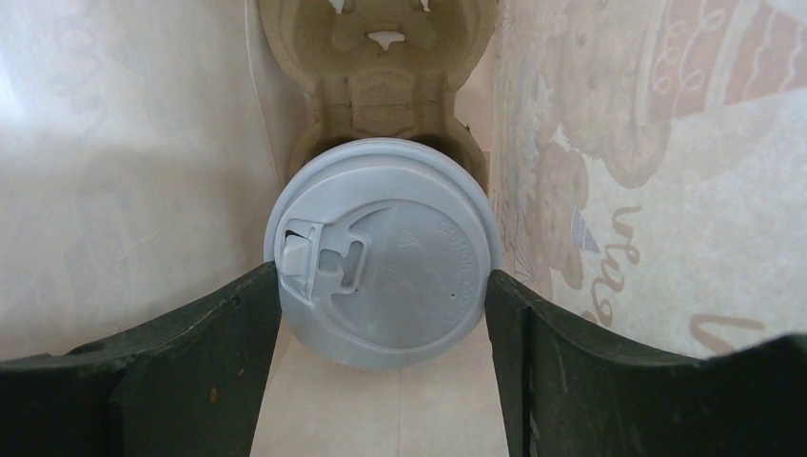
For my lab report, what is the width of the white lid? 7.7 centimetres
